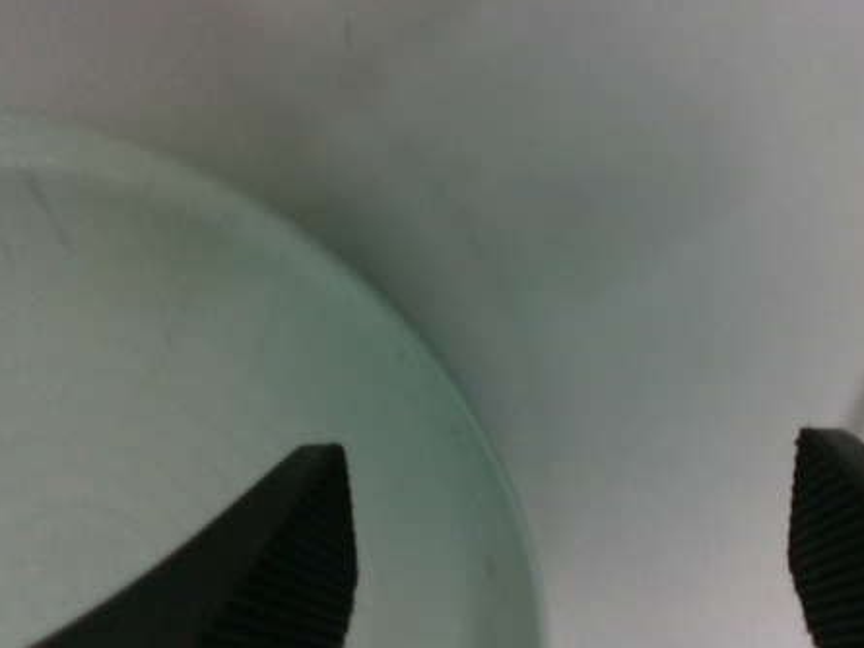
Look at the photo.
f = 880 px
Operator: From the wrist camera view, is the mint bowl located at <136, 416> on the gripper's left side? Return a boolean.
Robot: true
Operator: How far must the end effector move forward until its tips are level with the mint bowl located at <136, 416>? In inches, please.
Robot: 2.4
